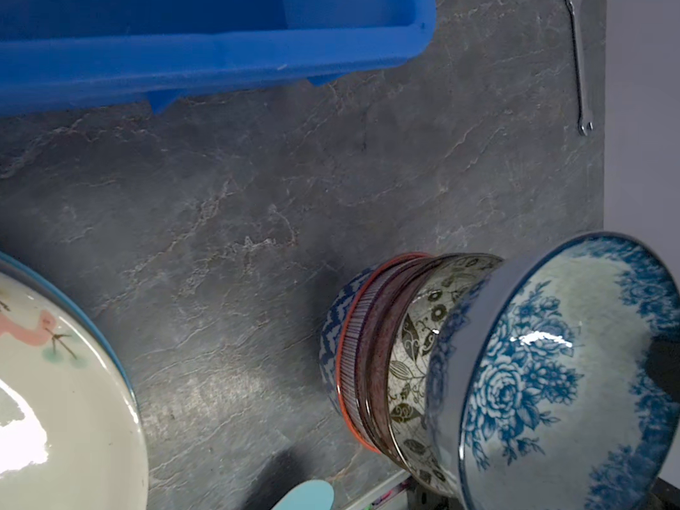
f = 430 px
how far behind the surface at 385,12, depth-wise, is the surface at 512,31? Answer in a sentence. The surface at 512,31 sits 195 millimeters further back.
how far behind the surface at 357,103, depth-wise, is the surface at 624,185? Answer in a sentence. The surface at 624,185 sits 229 millimeters further back.
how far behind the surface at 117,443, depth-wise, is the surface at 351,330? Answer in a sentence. The surface at 351,330 sits 58 millimeters further back.
